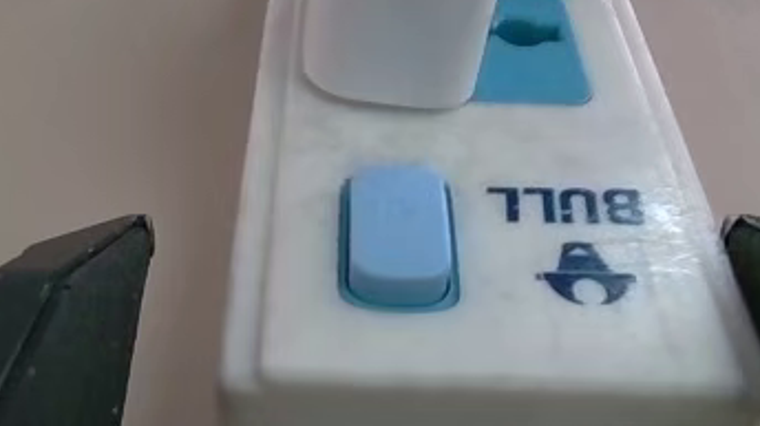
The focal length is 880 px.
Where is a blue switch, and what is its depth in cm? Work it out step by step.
Position in the image: (396, 237)
Edge pixels: (341, 237), (454, 237)
Size in pixels = 454 - 341 = 113 px
True size ≈ 1.2 cm
Distance = focal length * true size / size in pixels = 880 * 1.2 / 113 = 9.3 cm
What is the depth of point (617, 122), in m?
0.12
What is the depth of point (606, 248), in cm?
10.0
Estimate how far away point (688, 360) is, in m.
0.09
